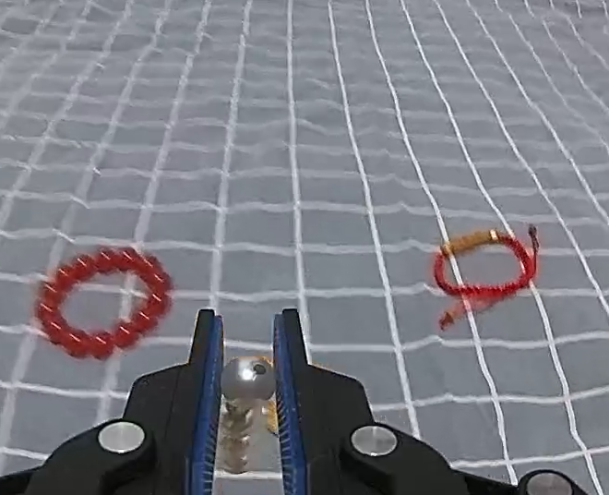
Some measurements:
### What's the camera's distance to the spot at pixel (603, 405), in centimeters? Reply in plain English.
From the viewpoint of this photo, the spot at pixel (603, 405) is 28.1 cm away.

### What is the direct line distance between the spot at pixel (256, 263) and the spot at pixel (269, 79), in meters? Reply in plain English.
Straight-line distance, the spot at pixel (256, 263) to the spot at pixel (269, 79): 0.240 m.

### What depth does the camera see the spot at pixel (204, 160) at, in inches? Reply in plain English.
The range from the camera to the spot at pixel (204, 160) is 16.1 in.

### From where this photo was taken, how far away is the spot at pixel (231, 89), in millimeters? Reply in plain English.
Measured from the camera, the spot at pixel (231, 89) is 495 mm away.

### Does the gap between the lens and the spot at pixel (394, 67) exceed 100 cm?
No.

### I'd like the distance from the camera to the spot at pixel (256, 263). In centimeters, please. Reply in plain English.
The camera sees the spot at pixel (256, 263) at a depth of 33.6 cm.

